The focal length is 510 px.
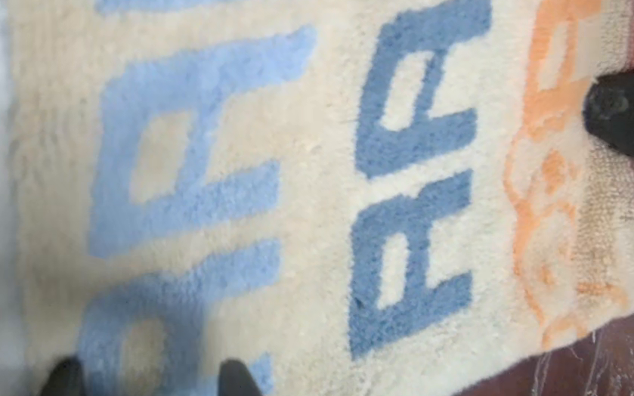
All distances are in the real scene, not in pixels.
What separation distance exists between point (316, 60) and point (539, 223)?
10.6 cm

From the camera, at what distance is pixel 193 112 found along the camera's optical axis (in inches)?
3.57

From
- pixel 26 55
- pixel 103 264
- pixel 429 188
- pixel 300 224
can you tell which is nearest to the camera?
pixel 26 55

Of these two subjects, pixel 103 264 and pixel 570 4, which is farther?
pixel 570 4

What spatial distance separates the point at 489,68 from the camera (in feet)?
0.492

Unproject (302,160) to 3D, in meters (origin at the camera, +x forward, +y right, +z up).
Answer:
(0.114, -0.004, 0.008)

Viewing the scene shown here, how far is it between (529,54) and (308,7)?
0.269 feet

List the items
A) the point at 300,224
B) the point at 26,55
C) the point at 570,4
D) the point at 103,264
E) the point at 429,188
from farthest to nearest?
the point at 570,4 > the point at 429,188 > the point at 300,224 > the point at 103,264 > the point at 26,55

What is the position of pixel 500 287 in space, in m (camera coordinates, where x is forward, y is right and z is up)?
(0.179, 0.049, -0.022)

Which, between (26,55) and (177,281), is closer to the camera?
(26,55)

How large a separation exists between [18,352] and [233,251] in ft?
0.146

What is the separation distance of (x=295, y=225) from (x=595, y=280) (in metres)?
0.133

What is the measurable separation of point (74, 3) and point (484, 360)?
0.509 ft

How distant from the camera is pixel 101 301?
0.290 feet

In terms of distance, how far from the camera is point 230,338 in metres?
0.112

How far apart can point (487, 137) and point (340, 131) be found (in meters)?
0.055

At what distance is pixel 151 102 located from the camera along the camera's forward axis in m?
0.084

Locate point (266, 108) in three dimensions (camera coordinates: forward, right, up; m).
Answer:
(0.103, -0.010, 0.017)

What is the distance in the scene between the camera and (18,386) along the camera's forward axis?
0.081 meters

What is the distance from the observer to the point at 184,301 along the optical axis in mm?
101

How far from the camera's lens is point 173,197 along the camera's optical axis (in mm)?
93

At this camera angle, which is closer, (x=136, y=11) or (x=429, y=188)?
(x=136, y=11)

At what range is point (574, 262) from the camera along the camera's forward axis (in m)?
0.205
